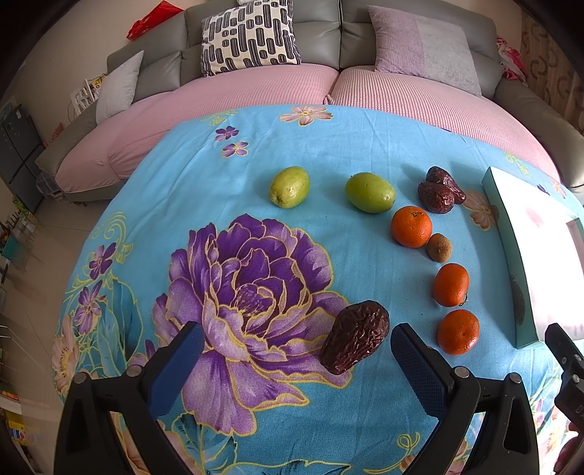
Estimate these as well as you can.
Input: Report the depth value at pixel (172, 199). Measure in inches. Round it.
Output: Approximately 10 in.
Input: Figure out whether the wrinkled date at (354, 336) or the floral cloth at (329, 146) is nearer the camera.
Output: Looks like the wrinkled date.
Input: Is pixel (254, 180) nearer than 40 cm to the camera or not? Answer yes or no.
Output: yes
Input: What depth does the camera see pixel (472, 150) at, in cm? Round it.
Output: 26 cm or so.
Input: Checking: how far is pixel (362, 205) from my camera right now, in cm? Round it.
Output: 20 cm from the camera.
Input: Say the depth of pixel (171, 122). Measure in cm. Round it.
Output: Roughly 46 cm.
